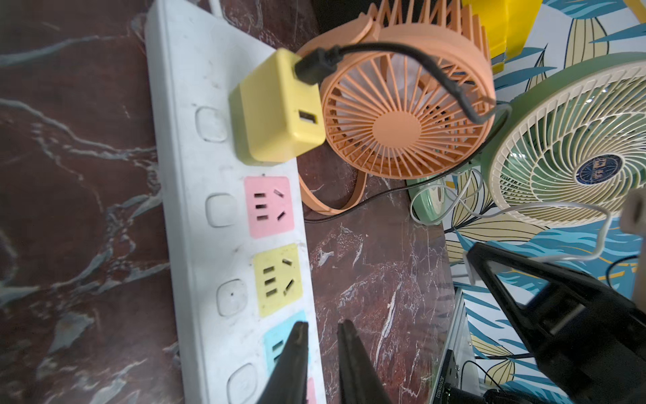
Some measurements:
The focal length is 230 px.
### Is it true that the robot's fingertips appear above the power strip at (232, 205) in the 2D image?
no

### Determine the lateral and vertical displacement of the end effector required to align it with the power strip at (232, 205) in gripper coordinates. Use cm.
4.8 centimeters left and 3.1 centimeters up

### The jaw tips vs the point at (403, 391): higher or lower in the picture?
higher

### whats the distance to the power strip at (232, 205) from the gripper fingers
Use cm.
around 7.3 centimeters

